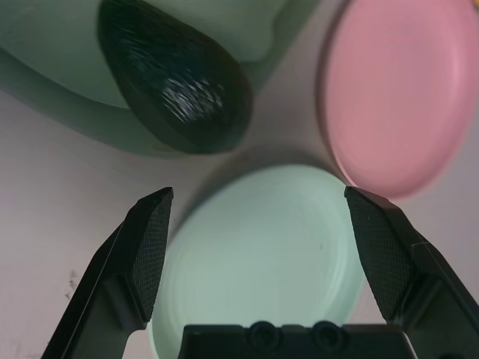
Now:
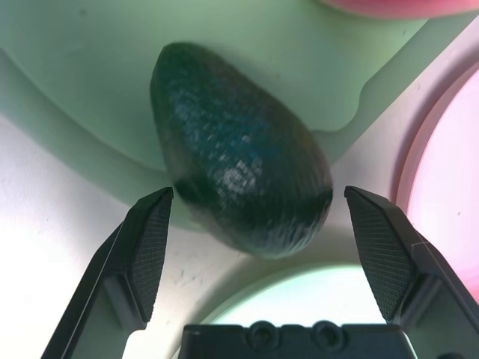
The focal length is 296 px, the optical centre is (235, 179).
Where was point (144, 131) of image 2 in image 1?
[102, 78]
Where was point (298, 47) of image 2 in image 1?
out of view
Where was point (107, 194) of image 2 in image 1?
[83, 136]
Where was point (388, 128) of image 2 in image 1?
[302, 51]
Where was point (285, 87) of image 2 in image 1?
[210, 27]
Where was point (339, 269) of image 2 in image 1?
[283, 170]
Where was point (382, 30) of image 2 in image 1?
out of view
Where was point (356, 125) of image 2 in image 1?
[274, 52]
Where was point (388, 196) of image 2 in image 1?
[313, 108]
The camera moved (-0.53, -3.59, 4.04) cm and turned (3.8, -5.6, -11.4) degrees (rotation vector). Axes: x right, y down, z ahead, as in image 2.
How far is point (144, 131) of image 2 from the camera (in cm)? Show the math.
Same point in image 1: (102, 78)
Lens distortion: small
Without the rotation = (102, 78) rotated by (-3.8, 5.6, 11.4) degrees = (157, 82)
Shift in y = 82 - 131 = -49 px
Pixels from centre = 82 - 179 = -97 px
Depth = (focal length * move down - pixels from centre * move ahead) / shift = (296 * (-3.59) - (-97) * 4.04) / (-49) = (-1062.64 - (-391.88)) / (-49) = -670.76 / (-49) = 13.7 cm
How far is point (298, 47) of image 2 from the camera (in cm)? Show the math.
Same point in image 1: out of view, so can't triangulate
Depth ≈ 14.9 cm
